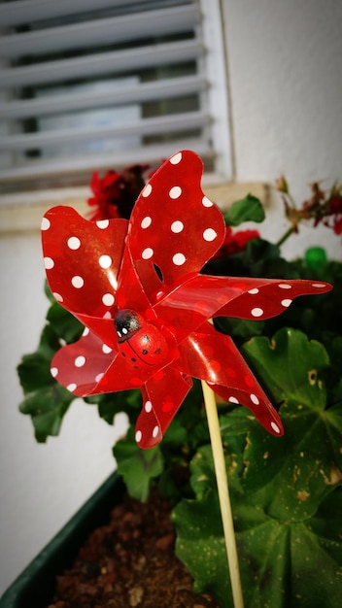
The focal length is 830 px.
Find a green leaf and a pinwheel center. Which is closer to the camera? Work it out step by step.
Green leaf: pixel (43, 388), depth ≈ 47.1 cm
Pinwheel center: pixel (140, 341), depth ≈ 31.4 cm
Compare the depths: 31.4 < 47.1
Closer: pinwheel center
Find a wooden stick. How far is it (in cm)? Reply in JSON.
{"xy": [222, 494], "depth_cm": 33.5}
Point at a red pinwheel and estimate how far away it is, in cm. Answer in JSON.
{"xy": [158, 302], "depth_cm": 32.1}
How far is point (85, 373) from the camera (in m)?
0.355
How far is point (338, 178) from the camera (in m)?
0.590
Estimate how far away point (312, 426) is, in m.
0.384
